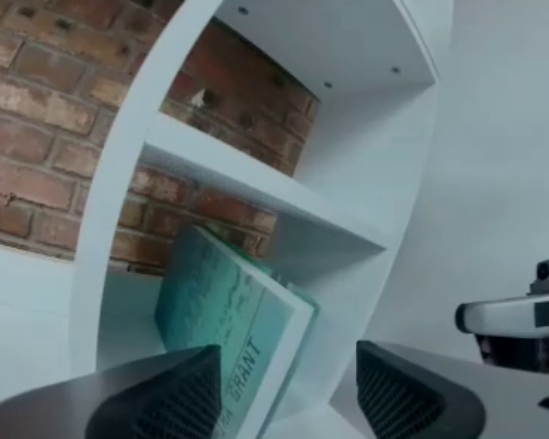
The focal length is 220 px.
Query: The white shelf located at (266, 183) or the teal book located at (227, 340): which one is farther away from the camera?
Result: The teal book
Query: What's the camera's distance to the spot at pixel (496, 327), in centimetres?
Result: 11.2 centimetres
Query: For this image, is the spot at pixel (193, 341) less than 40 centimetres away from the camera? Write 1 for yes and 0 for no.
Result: 1
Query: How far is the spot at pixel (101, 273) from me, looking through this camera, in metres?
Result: 0.091 metres
